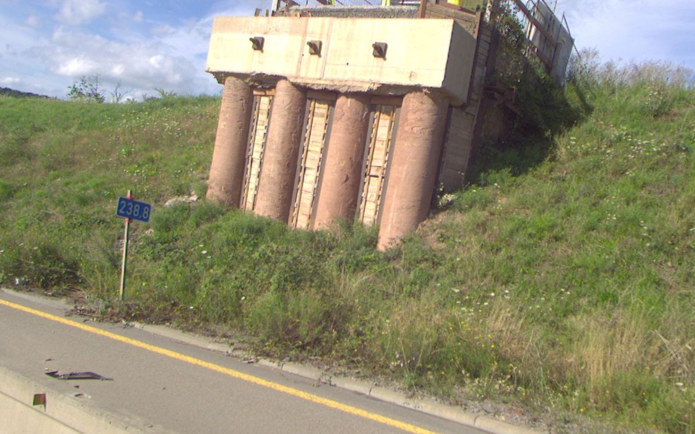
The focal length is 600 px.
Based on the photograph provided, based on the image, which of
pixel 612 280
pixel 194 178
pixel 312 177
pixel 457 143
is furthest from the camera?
pixel 194 178

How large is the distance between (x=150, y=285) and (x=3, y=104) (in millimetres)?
32043

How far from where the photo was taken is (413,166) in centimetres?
1129

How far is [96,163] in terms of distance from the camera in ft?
56.9

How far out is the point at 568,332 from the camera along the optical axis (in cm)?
752

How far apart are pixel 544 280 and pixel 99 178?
12.1 m

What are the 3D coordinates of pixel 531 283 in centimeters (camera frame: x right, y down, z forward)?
(289, 101, 932)

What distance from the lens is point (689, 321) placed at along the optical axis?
7678 millimetres

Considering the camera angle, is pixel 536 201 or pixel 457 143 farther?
pixel 457 143

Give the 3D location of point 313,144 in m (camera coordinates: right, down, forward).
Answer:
(-0.73, -1.49, 12.90)

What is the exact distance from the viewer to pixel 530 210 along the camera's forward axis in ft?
36.5

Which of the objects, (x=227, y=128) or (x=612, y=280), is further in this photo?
(x=227, y=128)

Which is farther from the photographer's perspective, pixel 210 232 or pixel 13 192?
pixel 13 192

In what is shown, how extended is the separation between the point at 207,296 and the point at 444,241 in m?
4.77

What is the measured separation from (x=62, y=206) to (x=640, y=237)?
1280 cm

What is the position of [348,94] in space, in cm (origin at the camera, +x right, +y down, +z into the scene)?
(2, -237, 1215)

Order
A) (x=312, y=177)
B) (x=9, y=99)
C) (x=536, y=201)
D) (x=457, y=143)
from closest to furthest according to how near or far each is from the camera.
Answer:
(x=536, y=201), (x=457, y=143), (x=312, y=177), (x=9, y=99)

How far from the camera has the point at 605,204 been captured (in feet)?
34.8

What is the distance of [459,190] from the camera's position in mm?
11968

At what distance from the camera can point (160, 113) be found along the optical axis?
819 inches

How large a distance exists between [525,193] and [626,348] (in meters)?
4.97

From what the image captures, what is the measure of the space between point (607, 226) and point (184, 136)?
12.3m

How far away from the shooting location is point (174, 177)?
49.7ft
